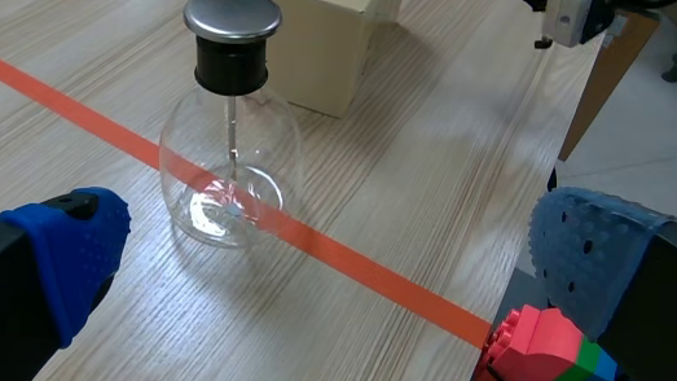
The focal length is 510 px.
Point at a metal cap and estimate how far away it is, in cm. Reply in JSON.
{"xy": [224, 16], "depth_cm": 24.9}
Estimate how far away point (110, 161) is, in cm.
38.9
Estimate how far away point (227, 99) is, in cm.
27.7
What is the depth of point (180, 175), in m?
0.303
